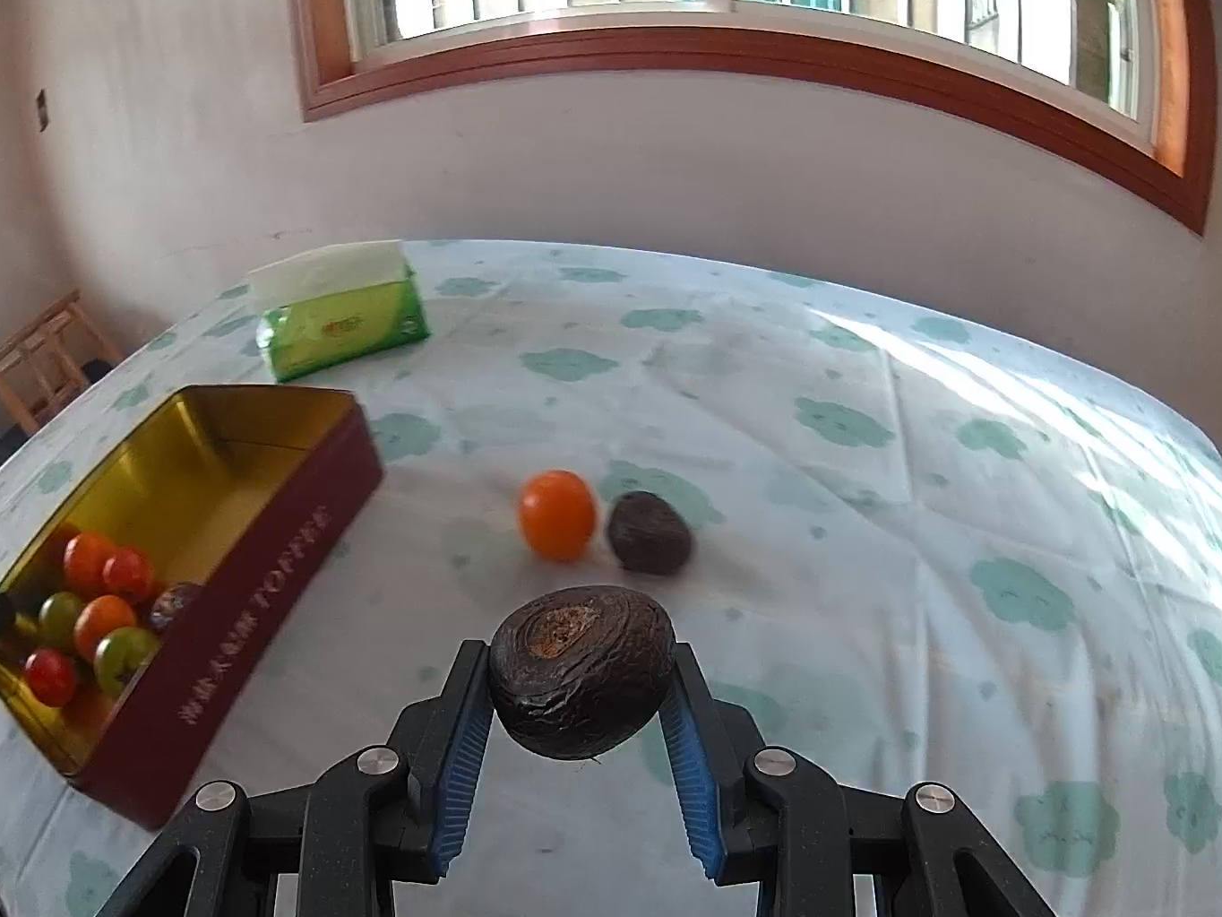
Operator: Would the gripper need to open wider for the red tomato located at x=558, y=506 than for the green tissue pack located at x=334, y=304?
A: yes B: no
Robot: B: no
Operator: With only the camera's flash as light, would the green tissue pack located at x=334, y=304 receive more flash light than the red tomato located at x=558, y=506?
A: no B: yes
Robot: A: no
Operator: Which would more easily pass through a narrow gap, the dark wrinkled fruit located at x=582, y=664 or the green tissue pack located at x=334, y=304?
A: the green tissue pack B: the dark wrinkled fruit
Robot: B: the dark wrinkled fruit
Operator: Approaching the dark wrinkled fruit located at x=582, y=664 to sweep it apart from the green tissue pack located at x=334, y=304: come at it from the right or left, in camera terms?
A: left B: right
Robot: A: left
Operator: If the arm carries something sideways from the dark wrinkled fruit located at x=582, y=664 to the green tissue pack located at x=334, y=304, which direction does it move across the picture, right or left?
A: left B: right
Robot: A: left
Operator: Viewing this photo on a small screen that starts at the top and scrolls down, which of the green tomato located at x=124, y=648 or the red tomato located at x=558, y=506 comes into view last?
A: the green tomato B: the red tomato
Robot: A: the green tomato
